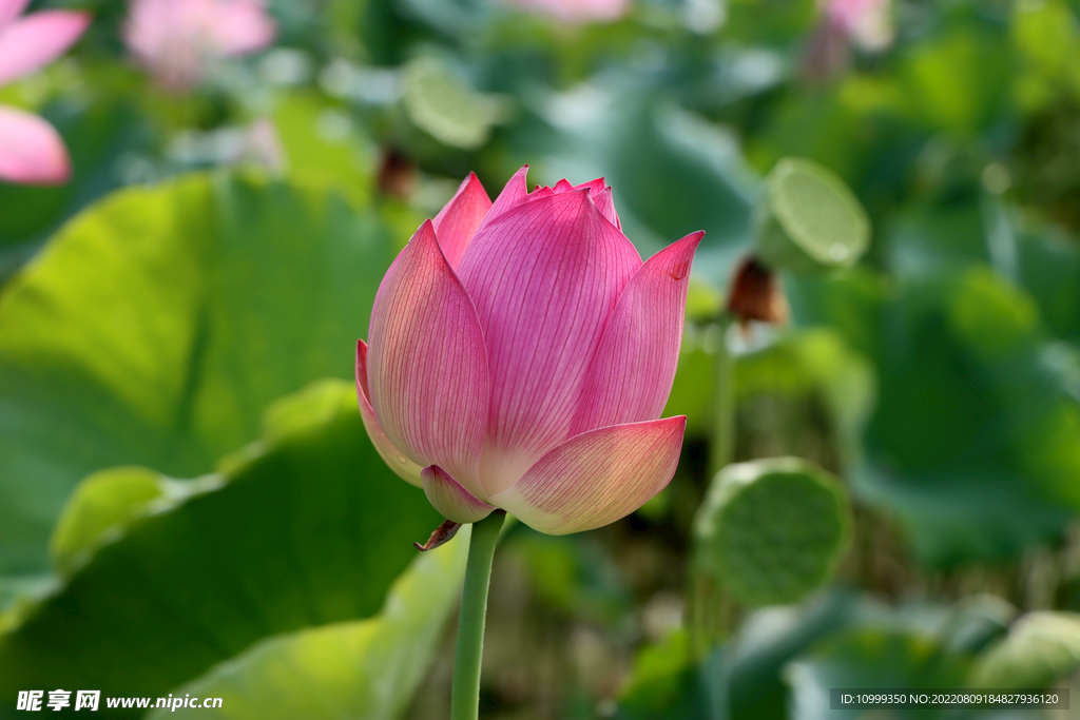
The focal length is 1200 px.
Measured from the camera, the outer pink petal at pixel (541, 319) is 392 mm away.
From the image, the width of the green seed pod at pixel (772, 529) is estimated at 79 mm.
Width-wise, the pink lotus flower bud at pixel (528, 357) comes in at 105 mm.
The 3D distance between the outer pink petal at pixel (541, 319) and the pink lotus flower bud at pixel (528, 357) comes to 13 mm.
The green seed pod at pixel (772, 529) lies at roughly 596 mm from the camera.
